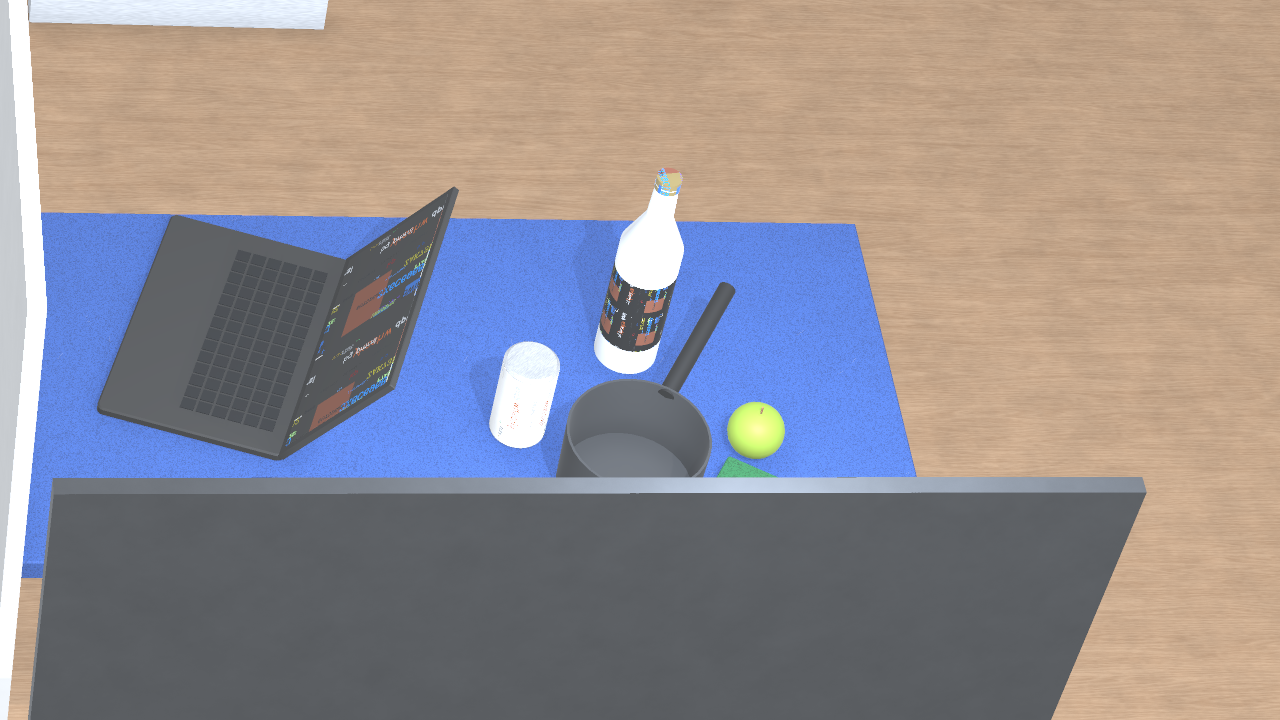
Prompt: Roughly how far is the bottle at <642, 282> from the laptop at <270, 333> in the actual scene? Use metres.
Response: About 0.44 m

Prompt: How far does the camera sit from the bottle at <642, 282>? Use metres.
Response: About 4.65 m

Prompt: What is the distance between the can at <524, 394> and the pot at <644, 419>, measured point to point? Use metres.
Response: About 0.17 m

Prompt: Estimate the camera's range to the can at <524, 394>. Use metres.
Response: About 4.58 m

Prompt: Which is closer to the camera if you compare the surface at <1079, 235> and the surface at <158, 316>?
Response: The surface at <158, 316>

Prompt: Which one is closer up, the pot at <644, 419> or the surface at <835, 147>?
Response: The pot at <644, 419>

